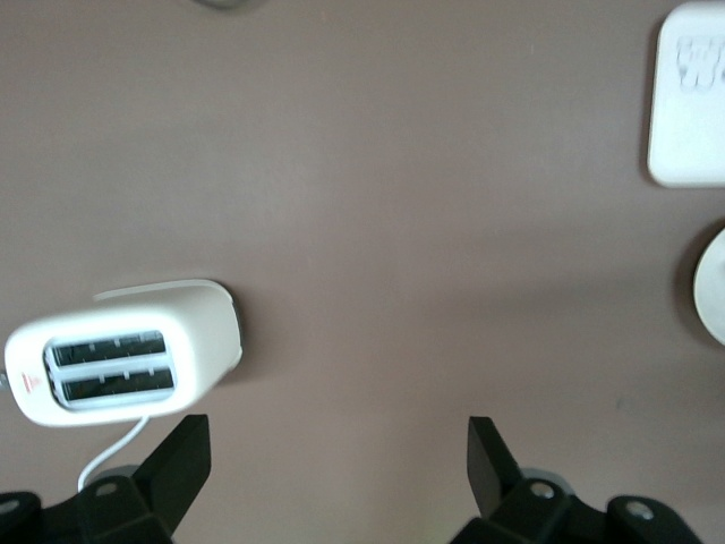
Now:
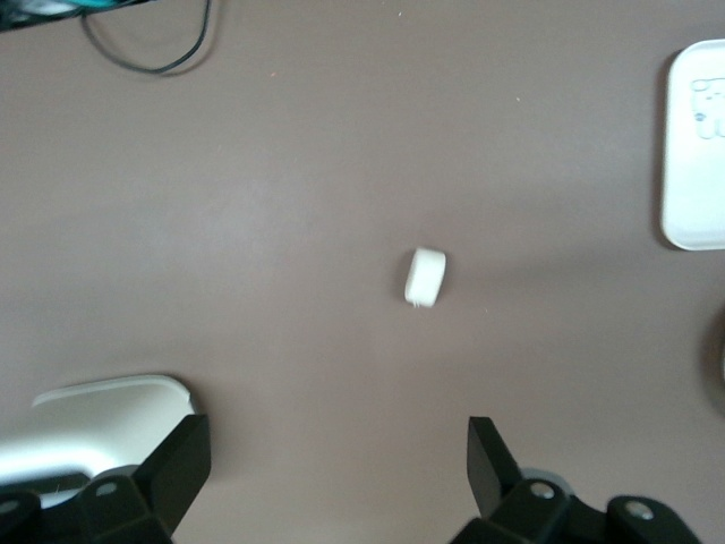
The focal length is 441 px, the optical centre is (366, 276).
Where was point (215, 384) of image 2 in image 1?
[255, 291]
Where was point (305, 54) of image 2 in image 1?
[351, 0]
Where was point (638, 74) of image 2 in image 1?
[634, 32]
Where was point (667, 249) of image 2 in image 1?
[651, 185]
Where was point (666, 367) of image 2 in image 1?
[646, 288]
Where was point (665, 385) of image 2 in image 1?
[645, 304]
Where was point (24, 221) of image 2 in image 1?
[92, 137]
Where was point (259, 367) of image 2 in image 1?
[295, 276]
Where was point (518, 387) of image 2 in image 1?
[520, 301]
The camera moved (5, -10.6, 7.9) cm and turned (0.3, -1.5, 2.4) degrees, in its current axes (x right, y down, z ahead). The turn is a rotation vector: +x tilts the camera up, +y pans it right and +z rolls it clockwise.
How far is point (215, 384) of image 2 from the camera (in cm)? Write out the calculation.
Same point in image 1: (255, 291)
Lens distortion: small
Without the rotation = (255, 291) rotated by (-0.3, 1.5, -2.4) degrees = (268, 298)
Shift in y = 298 - 384 = -86 px
Pixels from centre = 298 - 276 = 22 px
Depth = (focal length * move down - pixels from centre * move ahead) / shift = (441 * (-10.6) - 22 * 7.9) / (-86) = (-4674.6 - 173.8) / (-86) = -4848.4 / (-86) = 56.4 cm
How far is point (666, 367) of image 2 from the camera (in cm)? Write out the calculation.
Same point in image 1: (646, 288)
Lens distortion: small
Without the rotation = (646, 288) rotated by (-0.3, 1.5, -2.4) degrees = (663, 278)
Shift in y = 278 - 367 = -89 px
Pixels from centre = 278 - 276 = 2 px
Depth = (focal length * move down - pixels from centre * move ahead) / shift = (441 * (-10.6) - 2 * 7.9) / (-89) = (-4674.6 - 15.8) / (-89) = -4690.4 / (-89) = 52.7 cm
